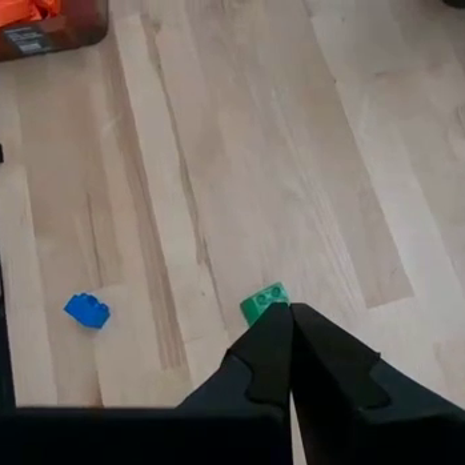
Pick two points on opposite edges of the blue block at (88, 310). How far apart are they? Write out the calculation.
Real size ≈ 3.9 cm
Opposite edges: (71, 299), (104, 321)
Size in the image = √((104 - 71)² + (321 - 299)²) = 40 px
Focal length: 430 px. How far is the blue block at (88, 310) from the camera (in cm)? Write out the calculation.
Distance from the camera = focal length · real size / size in the image = 430 · 3.9 / 40 = 41.9 cm
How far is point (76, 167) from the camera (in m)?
0.50
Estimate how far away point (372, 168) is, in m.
0.46
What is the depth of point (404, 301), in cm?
42.5
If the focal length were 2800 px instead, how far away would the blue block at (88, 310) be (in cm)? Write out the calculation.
Distance from the camera = focal length · real size / size in the image = 2800 · 3.9 / 40 = 273.0 cm
